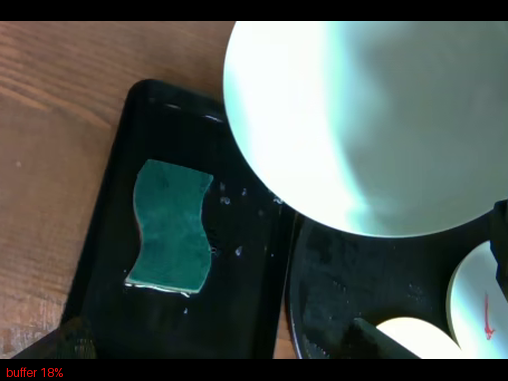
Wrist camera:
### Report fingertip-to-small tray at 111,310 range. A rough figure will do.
27 centimeters in a straight line.

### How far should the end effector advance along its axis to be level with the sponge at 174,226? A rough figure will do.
Approx. 23 centimeters.

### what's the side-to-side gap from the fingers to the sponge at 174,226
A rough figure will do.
Should be 4 centimeters left.

